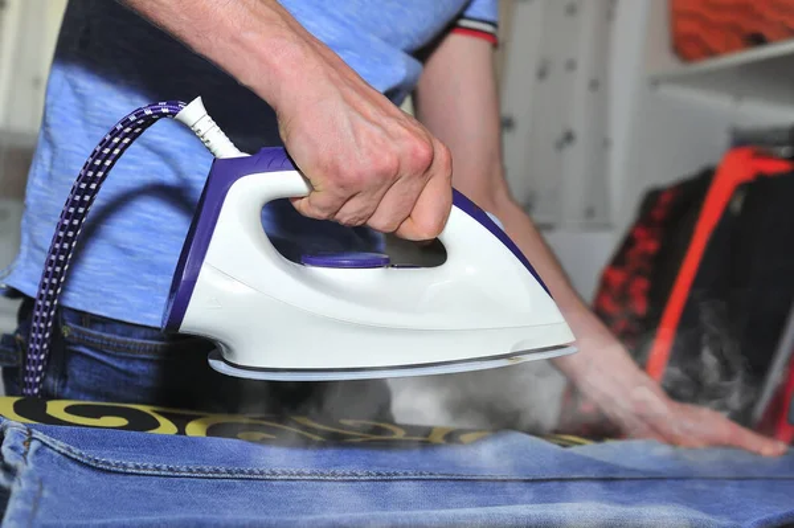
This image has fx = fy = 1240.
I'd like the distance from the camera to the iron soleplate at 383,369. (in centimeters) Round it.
About 79cm.

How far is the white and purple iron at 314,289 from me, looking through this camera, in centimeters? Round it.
About 77cm.

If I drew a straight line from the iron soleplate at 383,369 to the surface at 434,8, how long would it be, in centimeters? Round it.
About 31cm.

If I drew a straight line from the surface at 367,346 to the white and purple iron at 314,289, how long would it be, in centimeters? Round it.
About 5cm.

